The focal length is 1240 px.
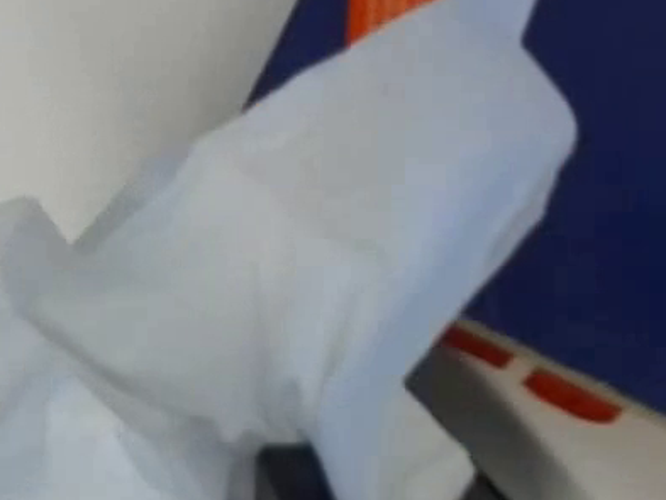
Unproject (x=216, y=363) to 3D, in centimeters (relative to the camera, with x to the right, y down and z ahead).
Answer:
(-1.6, 1.5, 17.0)

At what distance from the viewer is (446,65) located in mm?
177

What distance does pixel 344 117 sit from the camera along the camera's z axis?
0.581ft

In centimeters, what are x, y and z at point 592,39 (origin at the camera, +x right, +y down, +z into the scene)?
(6.2, -5.1, 33.6)

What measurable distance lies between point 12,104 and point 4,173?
22mm

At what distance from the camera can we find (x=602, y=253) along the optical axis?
33.5 cm

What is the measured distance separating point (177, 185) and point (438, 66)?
3.9 centimetres

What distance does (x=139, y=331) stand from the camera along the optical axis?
0.174 metres

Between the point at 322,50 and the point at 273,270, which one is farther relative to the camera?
the point at 322,50

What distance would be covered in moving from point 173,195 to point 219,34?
0.214 metres

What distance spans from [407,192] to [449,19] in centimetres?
2.7

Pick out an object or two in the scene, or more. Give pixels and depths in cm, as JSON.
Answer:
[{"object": "tissue", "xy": [265, 268], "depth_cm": 17.1}]

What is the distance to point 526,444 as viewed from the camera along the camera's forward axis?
1.239 feet

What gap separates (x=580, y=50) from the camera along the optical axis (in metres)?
0.336

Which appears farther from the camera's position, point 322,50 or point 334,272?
point 322,50

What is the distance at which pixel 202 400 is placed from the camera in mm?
169

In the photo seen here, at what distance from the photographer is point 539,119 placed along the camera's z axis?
0.556 ft

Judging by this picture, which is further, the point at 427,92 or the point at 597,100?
the point at 597,100
